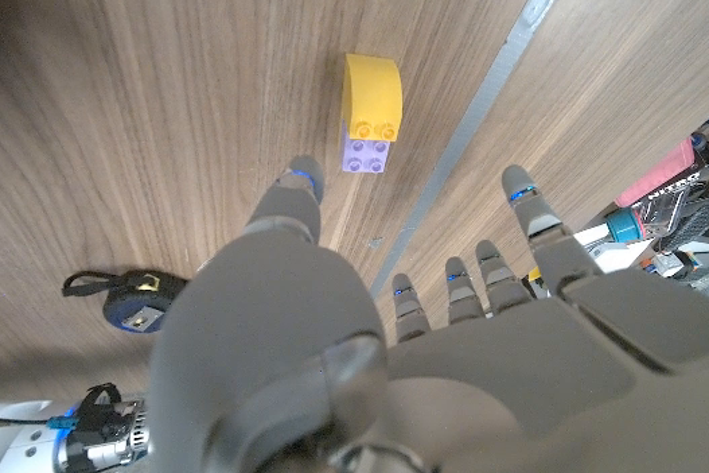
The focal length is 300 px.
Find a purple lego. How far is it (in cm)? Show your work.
Location: (365, 152)
Endpoints: (343, 146), (389, 146)
Apparent size = 389 - 343 = 46 px
True size ~ 3.1 cm
Depth = focal length * true size / apparent size = 300 * 3.1 / 46 = 20.2 cm
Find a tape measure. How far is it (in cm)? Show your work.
Location: (143, 291)
Endpoints: (124, 274), (124, 329)
Apparent size = 329 - 274 = 55 px
True size ~ 5.1 cm
Depth = focal length * true size / apparent size = 300 * 5.1 / 55 = 27.8 cm
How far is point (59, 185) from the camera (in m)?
0.209
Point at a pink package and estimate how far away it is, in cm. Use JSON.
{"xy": [678, 159], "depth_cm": 47.6}
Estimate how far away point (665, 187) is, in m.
0.533
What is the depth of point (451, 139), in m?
0.257
